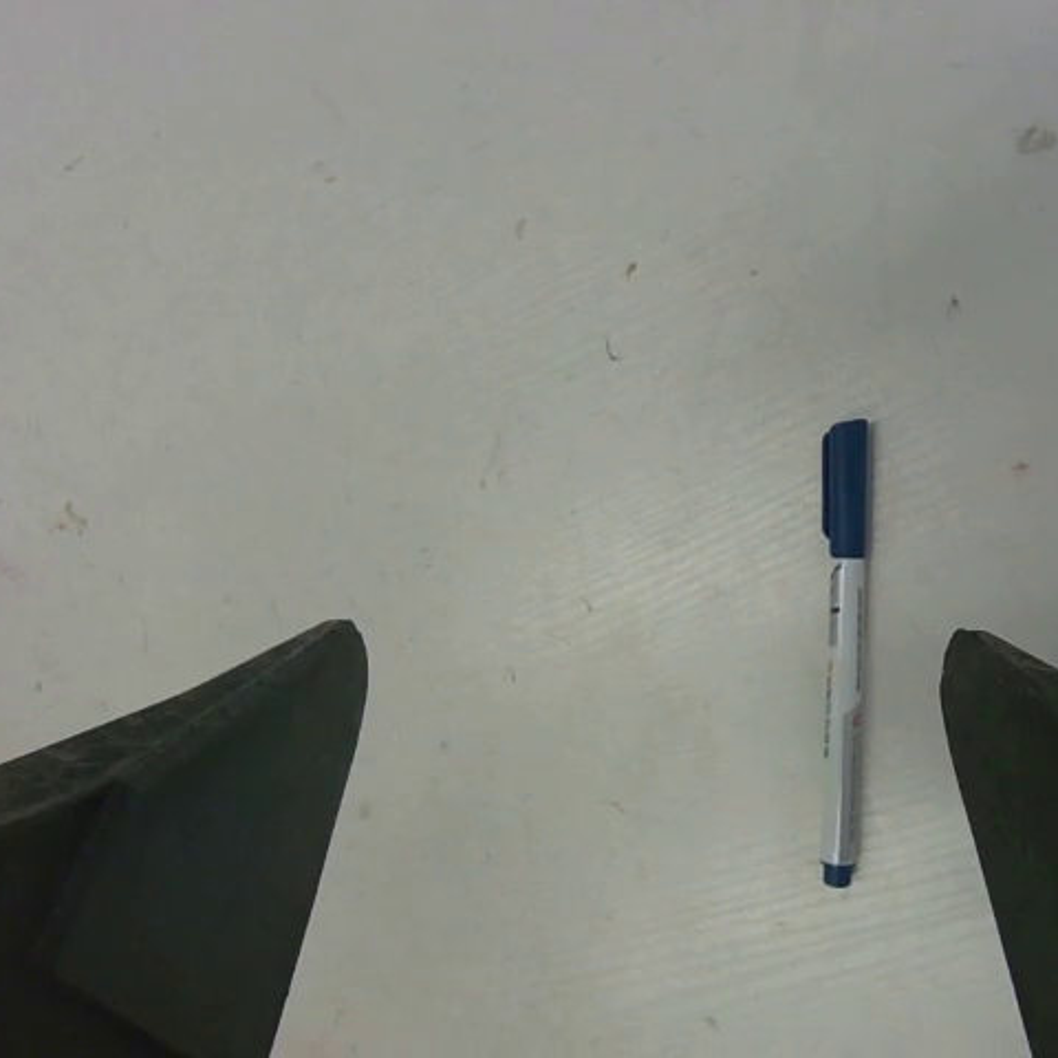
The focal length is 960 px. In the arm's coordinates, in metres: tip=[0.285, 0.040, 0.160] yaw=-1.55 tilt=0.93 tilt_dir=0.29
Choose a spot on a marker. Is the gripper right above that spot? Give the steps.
Marker: at (845, 655)
Where the gripper would land: (829, 593)
Error right in the picture ≈ 0.005 m
Error up in the picture ≈ -0.019 m
Picture right, in the arm's axes = (cos(yaw), sin(yaw)) = (cos(-1.55), sin(-1.55)) = (0.021, -1.000)
Picture up, in the arm's axes = (-sin(yaw), cos(yaw)) = (1.000, 0.021)
Move = error right × picture right + error up × picture up = 0.005 × (0.021, -1.000) + (-0.019) × (1.000, 0.021) = (-0.019, -0.005) m
New position = tip + move = (0.285, 0.040) + (-0.019, -0.005) = (0.266, 0.035) m
Distance to move = √((-0.019)² + (-0.005)²) = 0.01965 m
Lined up (within 0.02 m)? 0.01965 < 0.02, so yes
